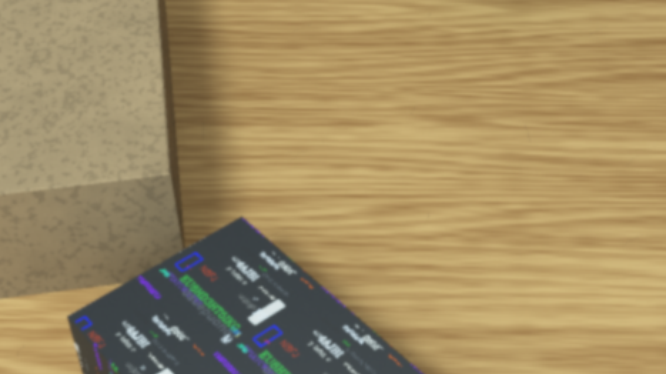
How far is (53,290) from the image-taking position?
59.6 centimetres

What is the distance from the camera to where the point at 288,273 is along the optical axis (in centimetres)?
54.5

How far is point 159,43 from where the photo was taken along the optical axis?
632mm

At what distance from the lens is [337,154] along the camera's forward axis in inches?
26.23

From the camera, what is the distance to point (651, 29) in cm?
74.2

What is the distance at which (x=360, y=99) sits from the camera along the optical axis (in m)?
0.70
